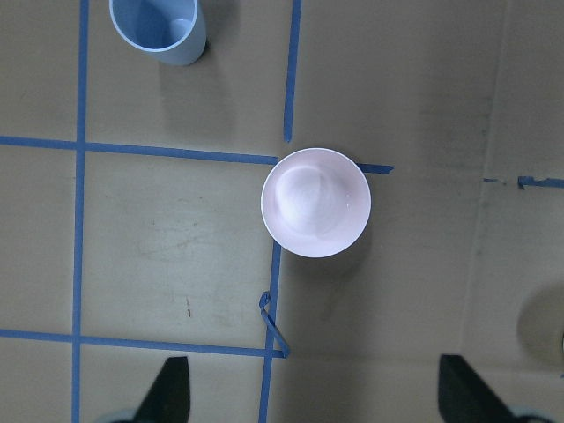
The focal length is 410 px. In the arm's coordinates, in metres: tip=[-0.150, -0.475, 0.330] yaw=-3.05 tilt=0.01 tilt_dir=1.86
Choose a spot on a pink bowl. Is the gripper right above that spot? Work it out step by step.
Pink bowl: pixel (315, 203)
Where the gripper would land: (294, 229)
Offset right in the image ~ 0.025 m
Offset up in the image ~ 0.030 m
Image right, in the arm's axes = (cos(yaw), sin(yaw)) = (cos(-3.05), sin(-3.05)) = (-0.996, -0.091)
Image up, in the arm's axes = (-sin(yaw), cos(yaw)) = (0.091, -0.996)
Move = offset right * image right + offset up * image up = 0.025 * (-0.996, -0.091) + 0.030 * (0.091, -0.996) = (-0.022, -0.032) m
Goal = tip + move = (-0.150, -0.475) + (-0.022, -0.032) = (-0.172, -0.507) m
Distance to move = sqrt((-0.022)**2 + (-0.032)**2) = 0.039 m
Lined up (within 0.02 m)? 0.039 >= 0.02, so no
